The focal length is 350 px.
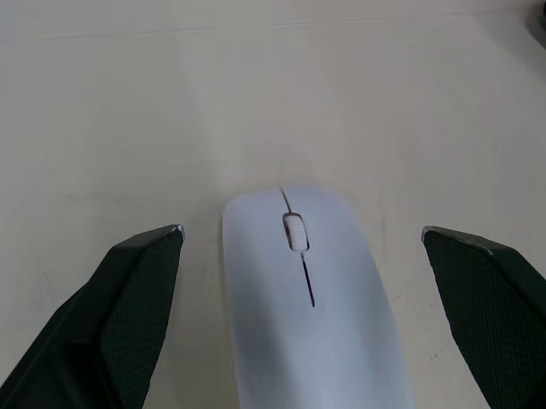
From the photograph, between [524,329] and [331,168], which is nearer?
[524,329]

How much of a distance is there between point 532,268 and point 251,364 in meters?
0.077

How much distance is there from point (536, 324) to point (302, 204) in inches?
3.49

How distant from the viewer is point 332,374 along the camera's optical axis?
0.103 meters

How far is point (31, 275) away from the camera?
13.3 centimetres

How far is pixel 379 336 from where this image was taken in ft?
0.366

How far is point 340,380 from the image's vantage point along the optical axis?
102mm

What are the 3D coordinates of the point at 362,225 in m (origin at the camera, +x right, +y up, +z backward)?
(0.040, -0.009, -0.158)

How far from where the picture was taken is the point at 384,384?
10.5 cm

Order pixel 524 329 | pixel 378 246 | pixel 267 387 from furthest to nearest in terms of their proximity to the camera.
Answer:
pixel 378 246, pixel 267 387, pixel 524 329

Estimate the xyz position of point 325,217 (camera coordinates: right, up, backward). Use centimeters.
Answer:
(2.0, -0.5, -13.5)

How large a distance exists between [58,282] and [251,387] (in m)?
0.083

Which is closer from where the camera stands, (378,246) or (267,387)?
(267,387)

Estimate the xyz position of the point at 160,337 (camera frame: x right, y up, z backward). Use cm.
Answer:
(-2.6, -3.1, -8.2)

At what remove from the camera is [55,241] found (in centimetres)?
14.2

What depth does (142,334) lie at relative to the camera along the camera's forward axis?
72 millimetres

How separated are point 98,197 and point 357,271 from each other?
11.4cm

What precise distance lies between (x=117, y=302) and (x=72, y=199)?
0.367 feet

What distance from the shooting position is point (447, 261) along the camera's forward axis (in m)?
0.088

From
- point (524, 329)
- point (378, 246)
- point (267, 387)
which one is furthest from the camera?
point (378, 246)

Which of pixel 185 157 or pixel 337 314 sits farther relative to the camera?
pixel 185 157

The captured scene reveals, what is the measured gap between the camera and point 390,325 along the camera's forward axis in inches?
4.55

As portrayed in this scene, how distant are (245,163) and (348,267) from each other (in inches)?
2.94
